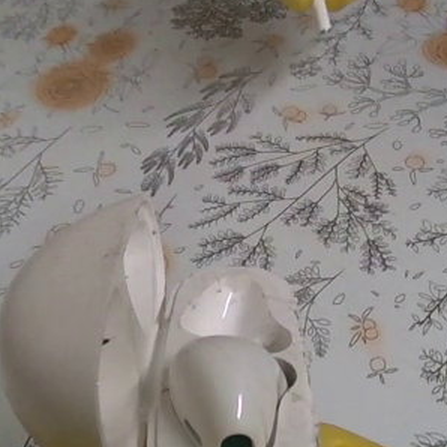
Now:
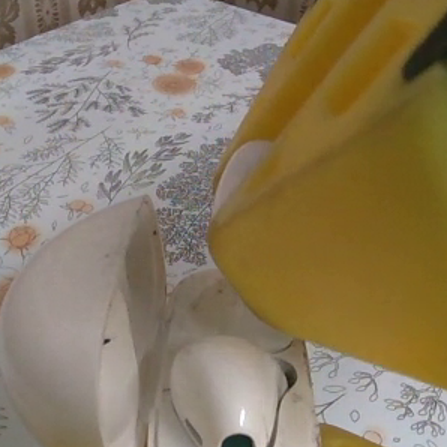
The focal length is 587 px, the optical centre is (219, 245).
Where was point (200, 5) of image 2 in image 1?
out of view
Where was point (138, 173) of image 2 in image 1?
out of view
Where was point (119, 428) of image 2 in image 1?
moved
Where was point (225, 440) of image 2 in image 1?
moved
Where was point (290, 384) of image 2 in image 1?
on the gripper
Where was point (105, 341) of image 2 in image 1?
moved
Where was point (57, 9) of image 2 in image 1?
out of view
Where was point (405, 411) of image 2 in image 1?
out of view
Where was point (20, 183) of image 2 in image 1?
out of view
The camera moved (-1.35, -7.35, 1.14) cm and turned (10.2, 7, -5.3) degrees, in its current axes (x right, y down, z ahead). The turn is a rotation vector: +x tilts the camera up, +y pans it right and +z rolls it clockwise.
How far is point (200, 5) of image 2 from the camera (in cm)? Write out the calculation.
Match in image 1: out of view, so can't triangulate
Estimated depth ≈ 69.5 cm
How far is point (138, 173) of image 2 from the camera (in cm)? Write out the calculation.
Match in image 1: out of view, so can't triangulate
Estimated depth ≈ 42.6 cm
